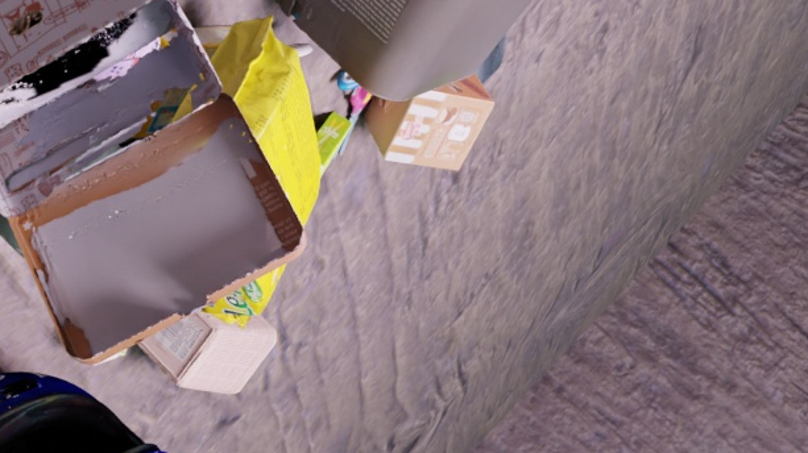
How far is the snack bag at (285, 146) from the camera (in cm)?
96.7
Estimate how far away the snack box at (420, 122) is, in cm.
127.9
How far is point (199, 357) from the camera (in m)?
1.21
